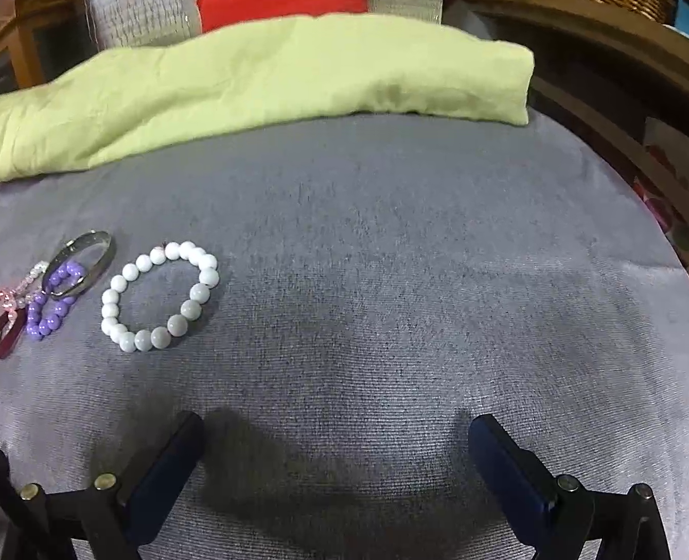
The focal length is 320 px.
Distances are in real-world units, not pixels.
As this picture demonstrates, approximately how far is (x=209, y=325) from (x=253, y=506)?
78 millimetres

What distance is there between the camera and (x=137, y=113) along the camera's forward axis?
24.5cm

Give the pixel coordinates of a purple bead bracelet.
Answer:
(48, 315)

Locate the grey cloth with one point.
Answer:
[380, 269]

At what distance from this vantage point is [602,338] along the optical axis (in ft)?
0.426

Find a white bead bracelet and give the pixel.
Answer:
(159, 297)

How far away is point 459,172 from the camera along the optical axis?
22.1 cm

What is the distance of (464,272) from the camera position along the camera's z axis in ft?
0.504

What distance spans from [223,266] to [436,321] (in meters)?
0.106

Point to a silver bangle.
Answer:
[81, 264]

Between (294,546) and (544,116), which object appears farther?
(544,116)

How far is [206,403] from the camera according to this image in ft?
0.347

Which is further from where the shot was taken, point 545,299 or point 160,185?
point 160,185

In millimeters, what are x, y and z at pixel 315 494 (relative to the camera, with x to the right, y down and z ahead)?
(-9, 70, 86)

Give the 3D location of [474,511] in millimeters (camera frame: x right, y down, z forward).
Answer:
(46, 78, 81)

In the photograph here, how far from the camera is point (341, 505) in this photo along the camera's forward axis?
0.084 metres

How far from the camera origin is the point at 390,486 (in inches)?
3.48

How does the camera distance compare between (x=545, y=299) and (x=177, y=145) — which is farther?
(x=177, y=145)

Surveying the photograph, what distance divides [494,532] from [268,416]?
0.310 feet

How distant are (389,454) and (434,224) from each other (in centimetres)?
12.8

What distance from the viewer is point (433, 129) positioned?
273 mm
